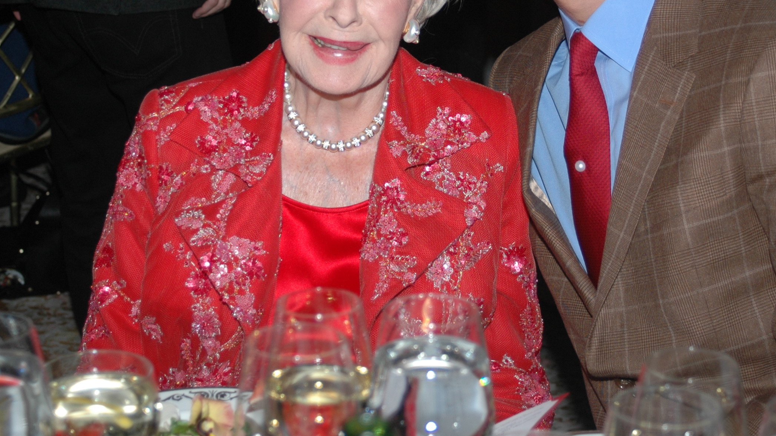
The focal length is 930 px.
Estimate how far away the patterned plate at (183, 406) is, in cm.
108.7
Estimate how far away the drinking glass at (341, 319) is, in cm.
89.8
